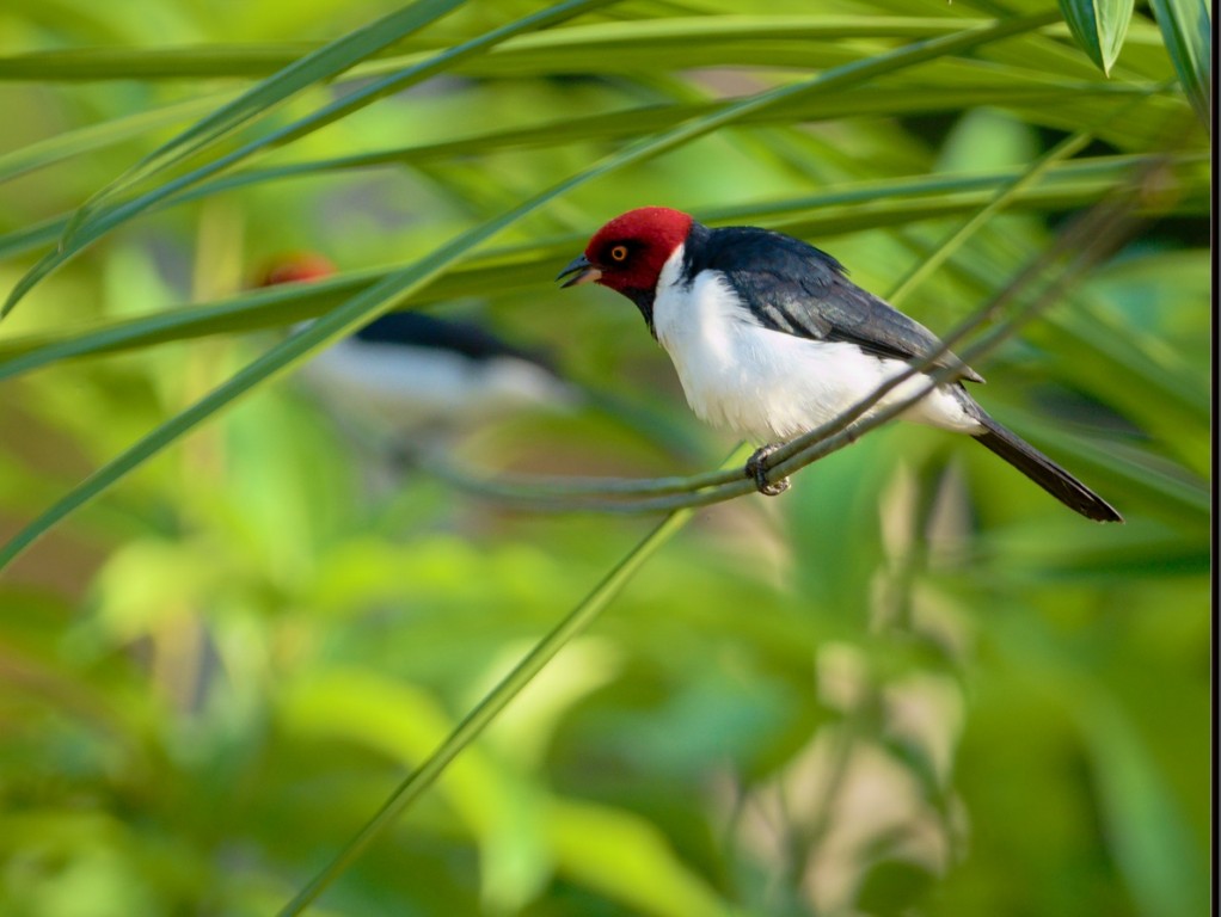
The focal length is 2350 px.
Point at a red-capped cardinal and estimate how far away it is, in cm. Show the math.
Location: (786, 338)
Endpoints: (591, 240), (1118, 515)
Span in pixels = √((1118 − 591)² + (515 − 240)²) = 594 px
True span ≈ 15.5 cm
Distance from the camera = focal length × true span ÷ span in pixels = 2350 × 15.5 ÷ 594 = 61.3 cm
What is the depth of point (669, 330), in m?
0.633
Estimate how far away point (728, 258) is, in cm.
62.9
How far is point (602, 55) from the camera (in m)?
0.776
